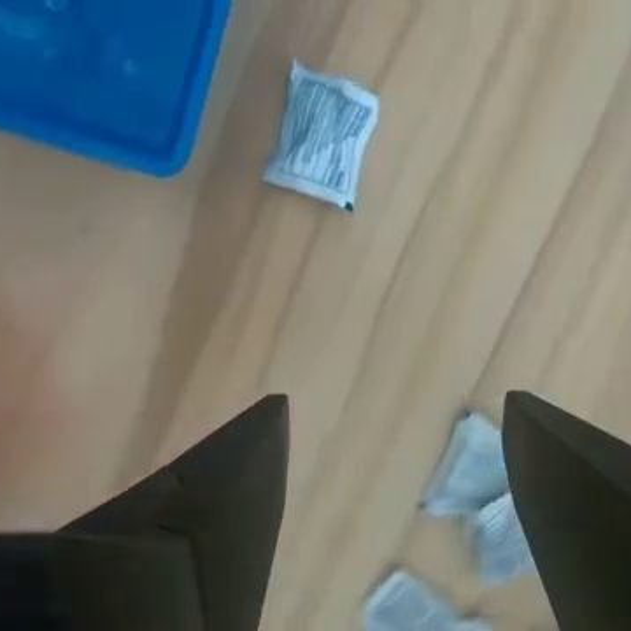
Give the sideways, vertical and forward/back distances from the fingertips to the blue bin at 81,72. I need it in inches. Answer in a sentence. Answer: Move the gripper 4.4 inches to the left, 2.7 inches up and 5.3 inches forward.
